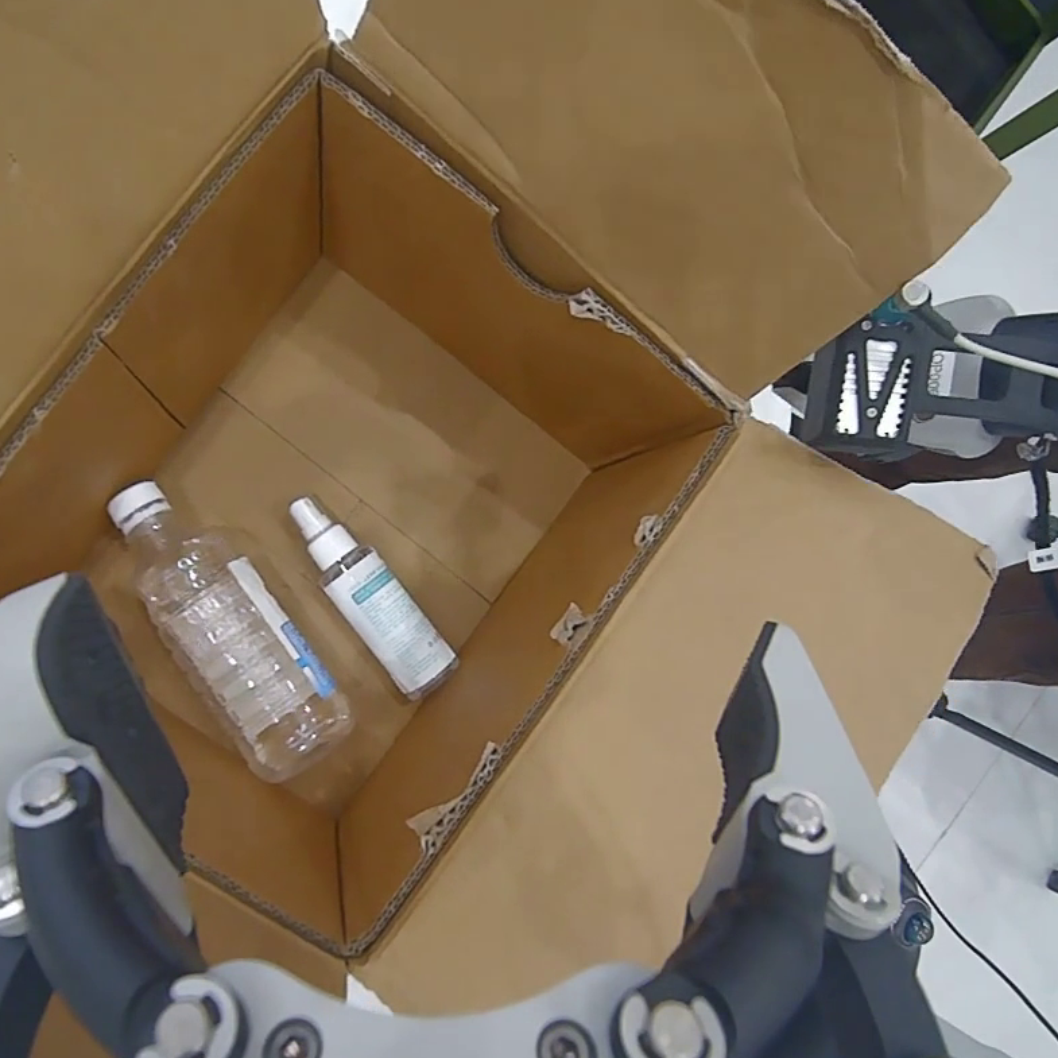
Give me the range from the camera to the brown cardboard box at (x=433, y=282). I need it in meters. 0.35 meters
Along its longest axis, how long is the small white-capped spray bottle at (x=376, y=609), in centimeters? 14 centimeters
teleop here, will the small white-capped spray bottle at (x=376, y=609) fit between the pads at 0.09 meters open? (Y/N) Y
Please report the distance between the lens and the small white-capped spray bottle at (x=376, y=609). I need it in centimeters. 39 centimeters
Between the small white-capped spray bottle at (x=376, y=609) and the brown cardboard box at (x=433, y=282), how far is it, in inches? 7 inches
